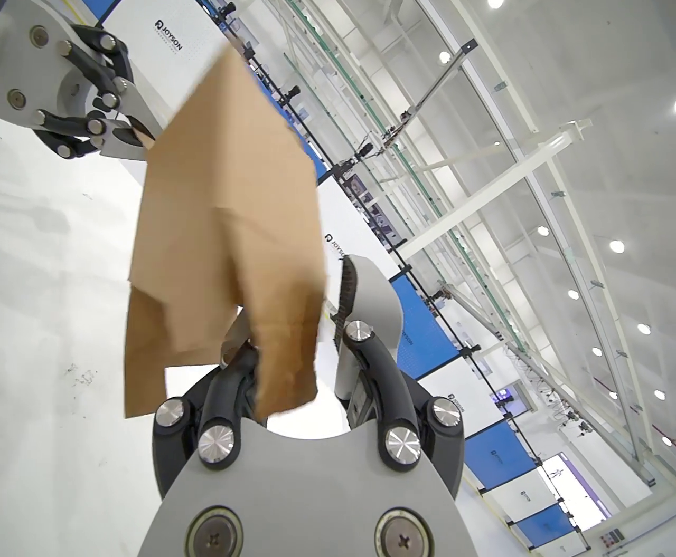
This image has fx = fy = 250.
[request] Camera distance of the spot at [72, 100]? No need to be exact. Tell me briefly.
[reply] Close to 6 inches.
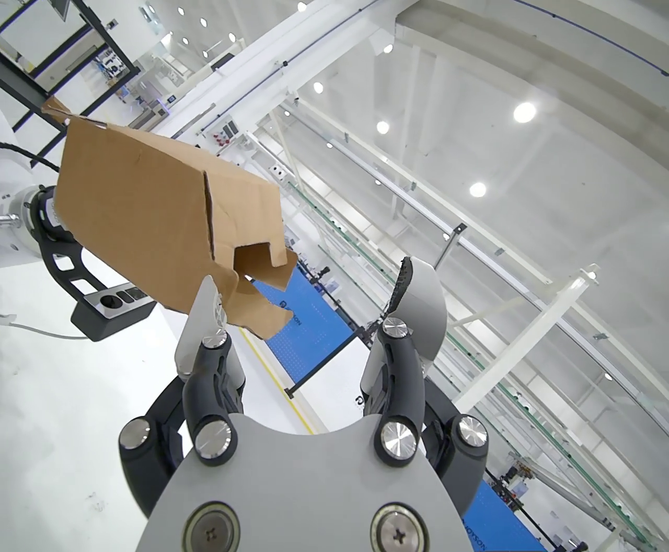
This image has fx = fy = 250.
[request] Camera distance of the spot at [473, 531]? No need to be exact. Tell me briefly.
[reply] Close to 79 inches.
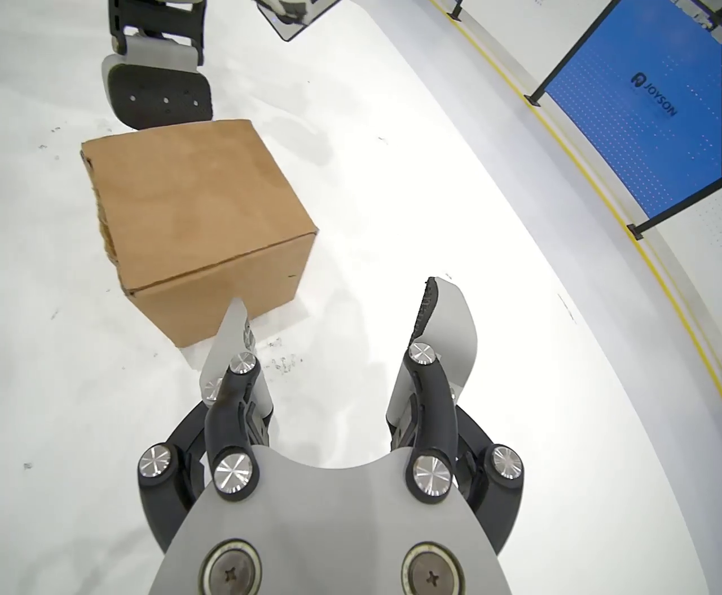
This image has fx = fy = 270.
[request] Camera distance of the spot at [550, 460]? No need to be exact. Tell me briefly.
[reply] Close to 8 inches.
